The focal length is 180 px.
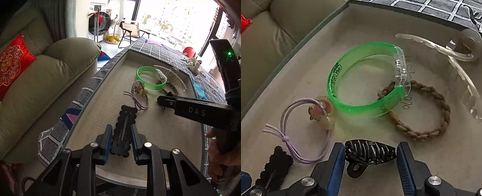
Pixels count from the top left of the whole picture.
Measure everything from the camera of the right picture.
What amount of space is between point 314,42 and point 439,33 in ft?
0.44

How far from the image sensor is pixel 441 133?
12.1 cm

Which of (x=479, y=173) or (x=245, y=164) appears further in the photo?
(x=245, y=164)

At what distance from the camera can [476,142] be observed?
0.11 meters

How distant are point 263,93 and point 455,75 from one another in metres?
0.18

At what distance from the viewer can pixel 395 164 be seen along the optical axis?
123 mm

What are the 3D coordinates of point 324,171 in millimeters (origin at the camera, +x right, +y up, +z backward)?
(-20, -38, -86)

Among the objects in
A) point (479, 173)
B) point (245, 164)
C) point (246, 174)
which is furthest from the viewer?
point (245, 164)

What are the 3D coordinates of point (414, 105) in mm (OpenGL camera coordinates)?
(43, -6, -140)

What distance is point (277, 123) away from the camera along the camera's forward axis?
0.17 meters

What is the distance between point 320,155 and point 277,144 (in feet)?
0.17

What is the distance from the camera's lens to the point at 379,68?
0.17m

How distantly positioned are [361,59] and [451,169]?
5.23 inches

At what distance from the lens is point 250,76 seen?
41.9 cm

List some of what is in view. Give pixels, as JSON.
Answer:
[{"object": "green bangle", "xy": [366, 85]}, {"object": "braided brown bracelet", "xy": [418, 114]}, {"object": "lilac hair tie", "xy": [305, 126]}, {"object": "clear comb", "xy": [455, 68]}]

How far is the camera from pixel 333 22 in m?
0.20

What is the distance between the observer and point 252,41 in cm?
47.4

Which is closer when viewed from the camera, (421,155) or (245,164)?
(421,155)
